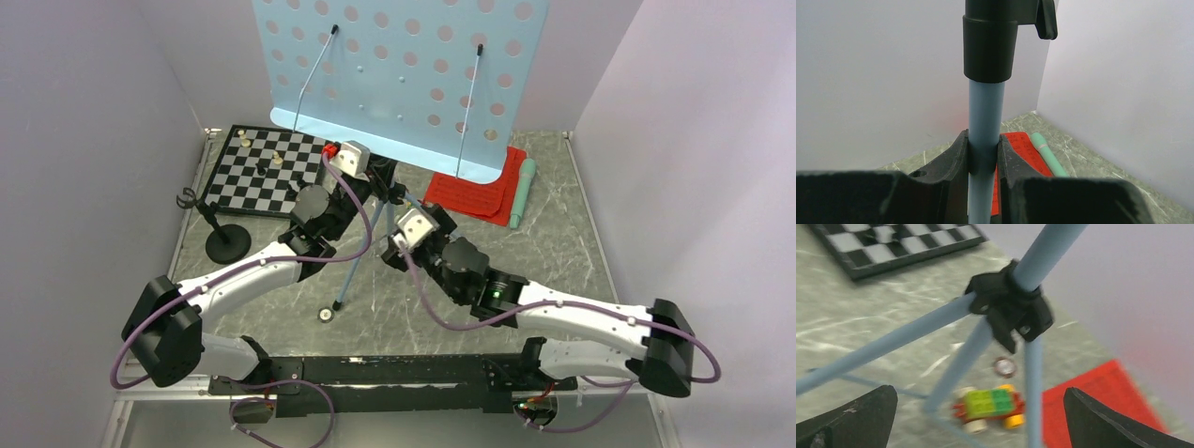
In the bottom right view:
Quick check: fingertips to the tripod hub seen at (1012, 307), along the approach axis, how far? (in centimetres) Close to 6.9 cm.
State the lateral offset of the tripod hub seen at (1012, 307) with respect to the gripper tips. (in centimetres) Probably 2.0 cm right.
